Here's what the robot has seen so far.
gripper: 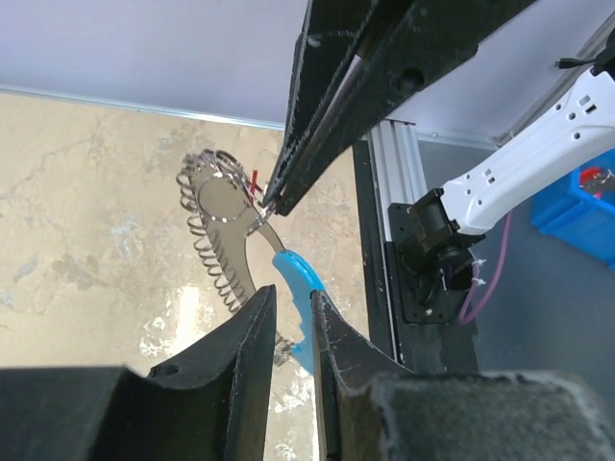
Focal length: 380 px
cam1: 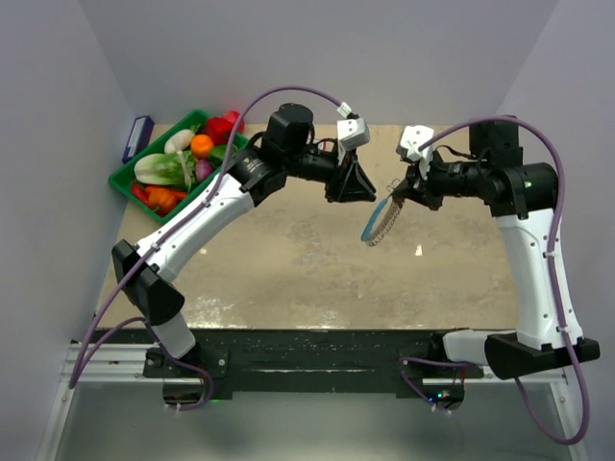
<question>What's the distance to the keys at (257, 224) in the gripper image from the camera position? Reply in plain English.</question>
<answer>17 centimeters.</answer>
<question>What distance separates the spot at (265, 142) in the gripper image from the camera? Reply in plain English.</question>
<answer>Close to 64 centimeters.</answer>
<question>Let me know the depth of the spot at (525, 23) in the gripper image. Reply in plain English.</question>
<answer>56 centimeters or so.</answer>
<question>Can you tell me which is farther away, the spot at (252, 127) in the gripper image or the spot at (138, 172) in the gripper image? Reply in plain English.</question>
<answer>The spot at (252, 127) in the gripper image is farther.</answer>
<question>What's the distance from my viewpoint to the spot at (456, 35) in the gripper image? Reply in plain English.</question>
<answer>Roughly 10 centimeters.</answer>
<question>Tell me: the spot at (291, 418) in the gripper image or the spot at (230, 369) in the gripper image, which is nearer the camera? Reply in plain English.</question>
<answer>Pretty sure it's the spot at (230, 369) in the gripper image.</answer>
